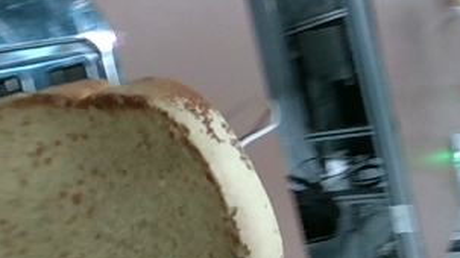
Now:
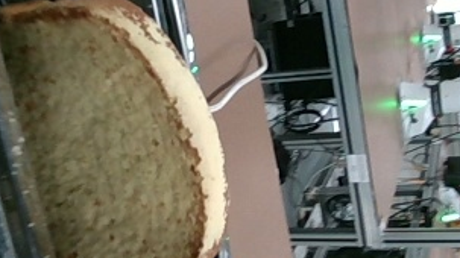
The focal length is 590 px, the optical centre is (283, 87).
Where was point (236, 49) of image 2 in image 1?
[249, 110]
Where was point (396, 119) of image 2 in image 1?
[450, 170]
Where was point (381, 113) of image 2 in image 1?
[430, 165]
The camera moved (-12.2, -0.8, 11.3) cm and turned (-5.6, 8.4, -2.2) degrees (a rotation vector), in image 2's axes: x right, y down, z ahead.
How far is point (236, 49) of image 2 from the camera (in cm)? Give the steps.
In image 1: (249, 110)
Lens distortion: small
With the camera's turn undone = (249, 110) rotated by (5.6, -8.4, 2.2) degrees = (161, 49)
Shift in x = 161 - 236 = -75 px
Pixels from centre = 161 - 283 = -122 px
Depth = (focal length × move right - pixels from centre × move ahead) / shift = (590 × (-12.2) - (-122) × 11.3) / (-75) = (-7198 - (-1378.6)) / (-75) = -5819.4 / (-75) = 77.6 cm
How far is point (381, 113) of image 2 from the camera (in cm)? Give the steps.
In image 1: (430, 165)
Lens distortion: small
With the camera's turn undone = (430, 165) rotated by (5.6, -8.4, 2.2) degrees = (338, 109)
Shift in x = 338 - 381 = -43 px
Pixels from centre = 338 - 283 = 55 px
Depth = (focal length × move right - pixels from centre × move ahead) / shift = (590 × (-12.2) - 55 × 11.3) / (-43) = (-7198 - 621.5) / (-43) = -7819.5 / (-43) = 181.8 cm
